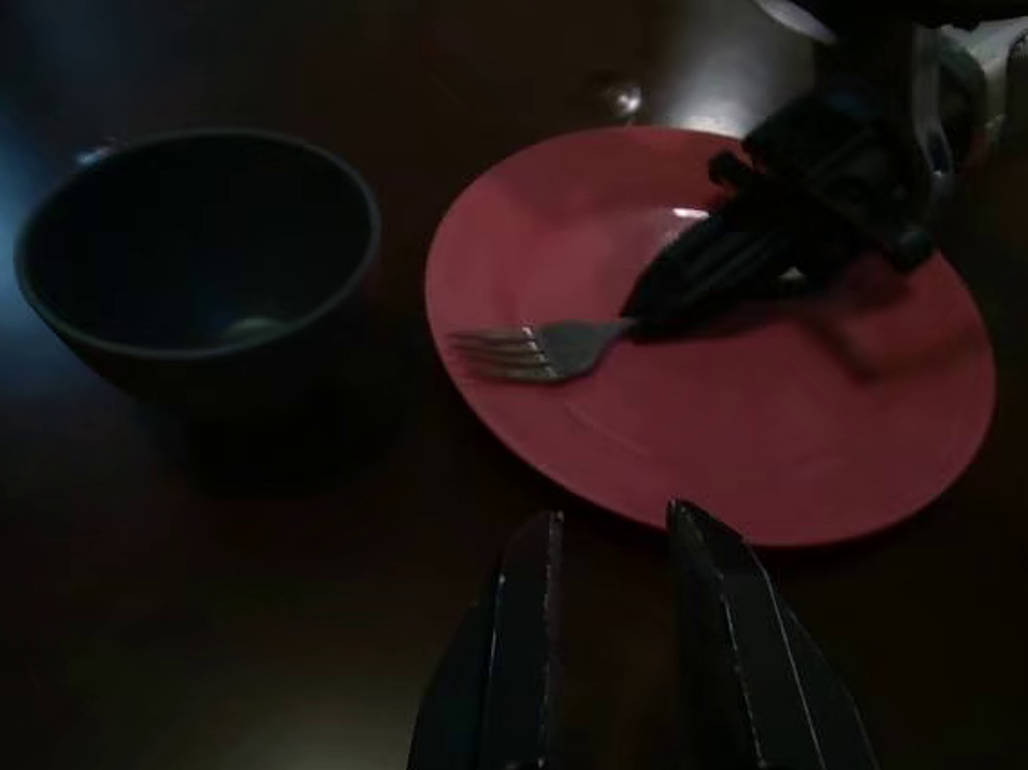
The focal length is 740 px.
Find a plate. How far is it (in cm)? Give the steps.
Position in the image: (814, 421)
Opposite edges: (454, 204), (950, 483)
Size in pixels = √((950 − 454)² + (483 − 204)²) = 569 px
Actual size ≈ 21.1 cm
Distance = focal length × actual size / size in pixels = 740 × 21.1 / 569 = 27.4 cm
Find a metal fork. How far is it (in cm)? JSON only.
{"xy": [557, 352], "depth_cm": 26.8}
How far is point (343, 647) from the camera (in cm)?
20.3
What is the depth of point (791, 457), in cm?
25.0
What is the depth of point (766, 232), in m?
0.280
